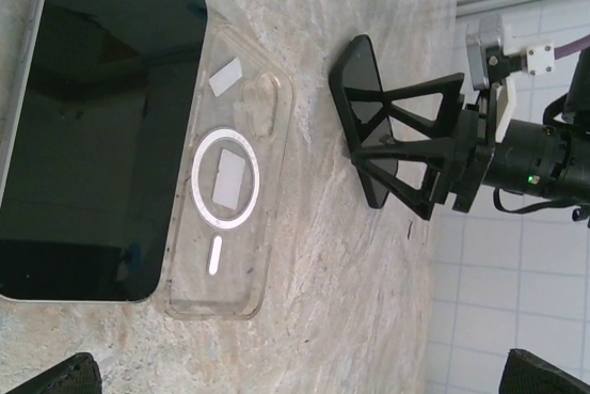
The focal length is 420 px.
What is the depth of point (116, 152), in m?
0.166
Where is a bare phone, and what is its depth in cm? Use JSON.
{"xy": [88, 143], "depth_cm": 15.6}
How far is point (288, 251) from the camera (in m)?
0.291
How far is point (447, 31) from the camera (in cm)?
62.9
